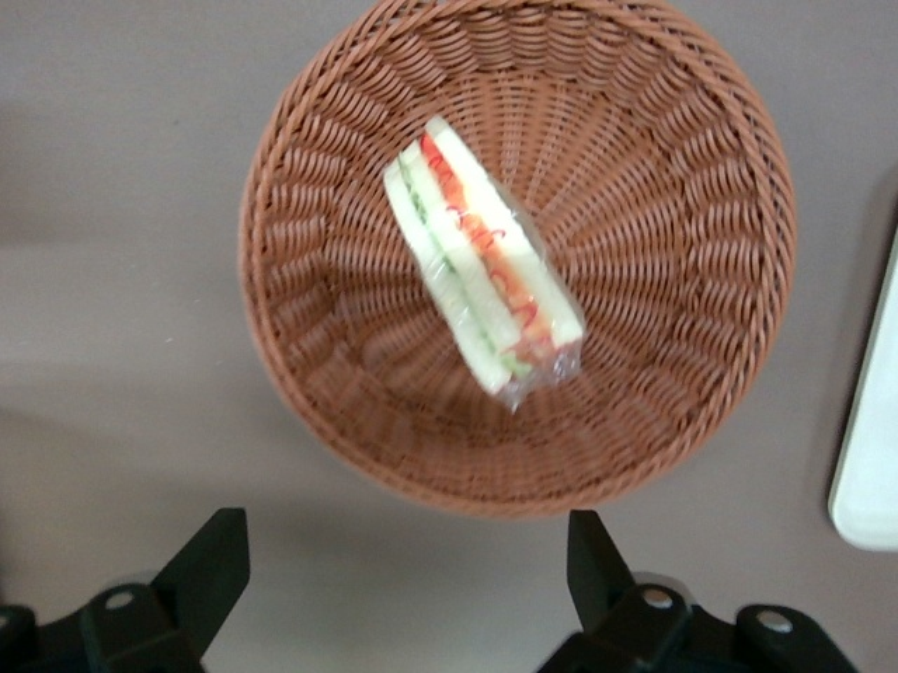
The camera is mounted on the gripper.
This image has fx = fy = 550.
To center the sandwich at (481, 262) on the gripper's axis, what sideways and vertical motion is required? The sideways and vertical offset from the gripper's axis to the sandwich at (481, 262) is 2.5 centimeters to the right and 7.4 centimeters up.
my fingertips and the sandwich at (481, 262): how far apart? The Euclidean distance from the gripper fingertips to the sandwich at (481, 262) is 11.9 centimeters.
